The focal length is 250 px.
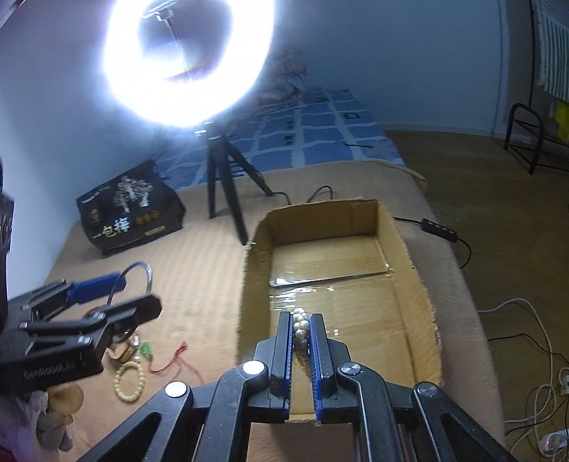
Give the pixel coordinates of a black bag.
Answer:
(132,214)

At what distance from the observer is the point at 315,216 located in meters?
0.348

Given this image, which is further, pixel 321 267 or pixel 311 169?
pixel 311 169

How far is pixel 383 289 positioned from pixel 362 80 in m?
1.502

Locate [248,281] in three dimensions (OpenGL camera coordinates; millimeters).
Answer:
(-40, -56, -269)

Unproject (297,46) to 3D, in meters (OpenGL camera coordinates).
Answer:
(0.061, 1.126, -1.214)

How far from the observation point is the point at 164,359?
27.0cm

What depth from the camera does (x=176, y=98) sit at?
30.6cm

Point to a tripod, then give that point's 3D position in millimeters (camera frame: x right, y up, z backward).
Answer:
[231, 191], at (-85, 63, -392)

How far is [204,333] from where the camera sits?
29.2 centimetres

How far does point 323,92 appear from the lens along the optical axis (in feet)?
4.178

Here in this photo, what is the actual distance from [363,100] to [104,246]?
1.576 metres

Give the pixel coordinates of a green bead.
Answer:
(144, 349)

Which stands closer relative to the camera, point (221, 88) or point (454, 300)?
point (454, 300)

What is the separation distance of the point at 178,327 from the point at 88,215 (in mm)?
355

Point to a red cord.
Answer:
(174,360)

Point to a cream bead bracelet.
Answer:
(130, 380)

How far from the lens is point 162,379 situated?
24.8 centimetres

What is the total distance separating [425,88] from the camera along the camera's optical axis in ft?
4.158

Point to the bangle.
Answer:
(148, 276)

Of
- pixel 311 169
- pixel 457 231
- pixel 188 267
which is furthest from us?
pixel 457 231

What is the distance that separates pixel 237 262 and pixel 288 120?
71.6 cm

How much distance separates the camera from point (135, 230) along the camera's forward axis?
1.493ft
